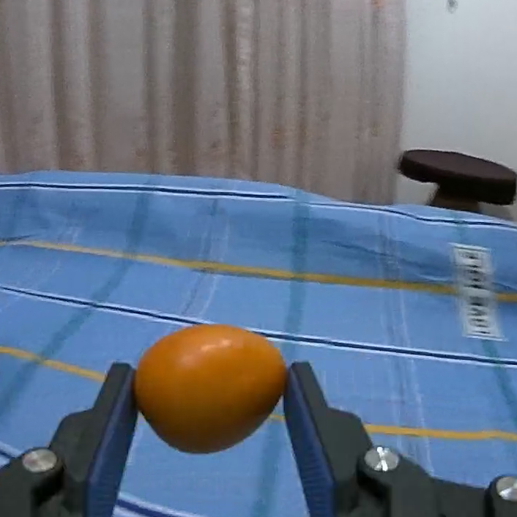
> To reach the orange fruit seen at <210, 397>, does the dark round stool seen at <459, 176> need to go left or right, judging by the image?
Left.
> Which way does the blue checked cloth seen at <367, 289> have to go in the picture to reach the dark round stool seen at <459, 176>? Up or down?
Up.
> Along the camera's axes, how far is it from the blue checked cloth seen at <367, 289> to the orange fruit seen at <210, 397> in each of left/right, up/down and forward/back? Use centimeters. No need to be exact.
Left by 13 cm, down by 1 cm and back by 25 cm.
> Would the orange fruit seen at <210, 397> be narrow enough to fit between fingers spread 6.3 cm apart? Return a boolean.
True
